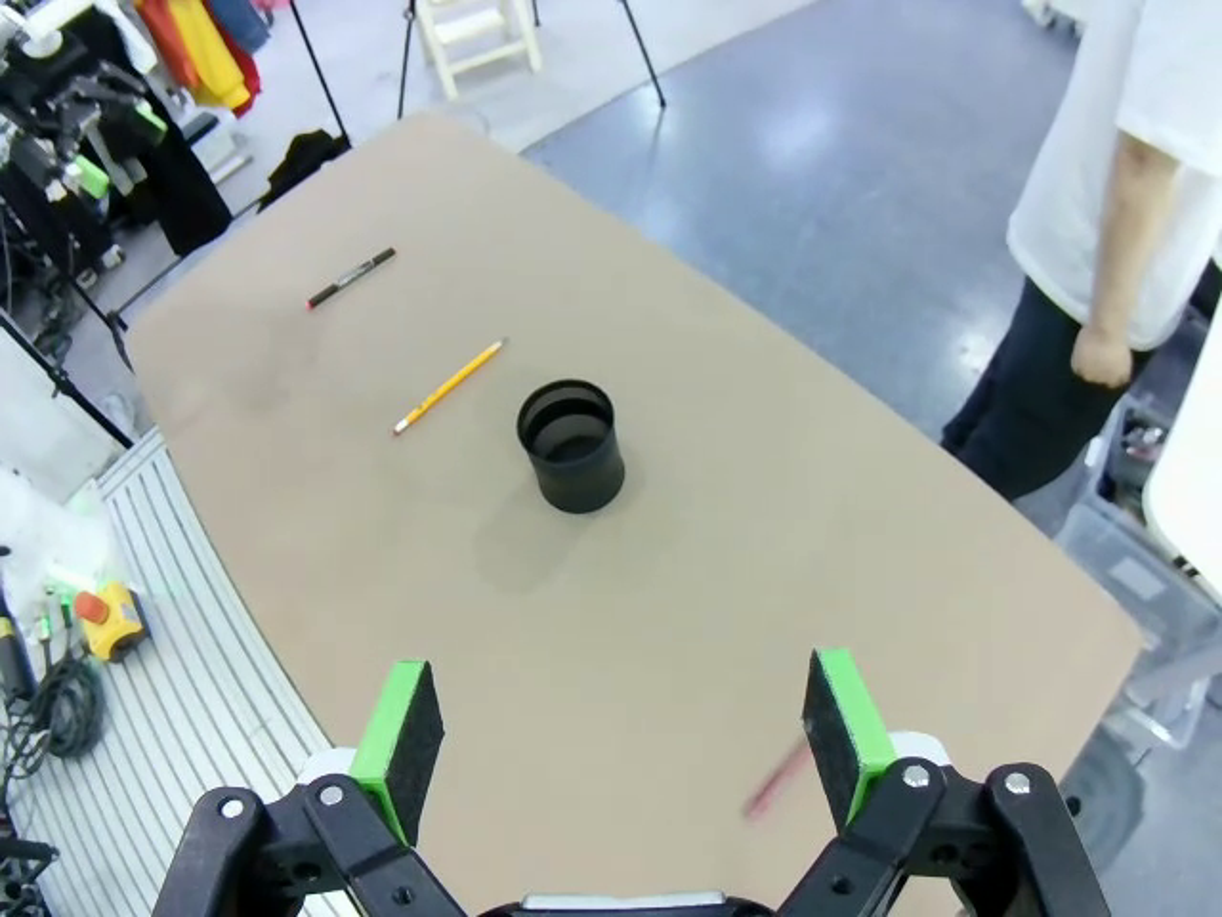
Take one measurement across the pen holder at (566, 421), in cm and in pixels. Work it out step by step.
Real span ≈ 11.9 cm
Edge pixels: (549, 384), (601, 505)
Span in the image = √((601 - 549)² + (505 - 384)²) = 132 px
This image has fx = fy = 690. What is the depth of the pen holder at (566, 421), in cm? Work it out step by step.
Depth = focal length · real span / span in the image = 690 · 11.9 / 132 = 62.2 cm
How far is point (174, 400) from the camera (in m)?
0.763
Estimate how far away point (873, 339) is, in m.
1.836
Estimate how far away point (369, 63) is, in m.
2.840
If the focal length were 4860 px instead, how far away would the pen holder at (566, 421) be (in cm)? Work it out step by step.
Depth = focal length · real span / span in the image = 4860 · 11.9 / 132 = 438.1 cm
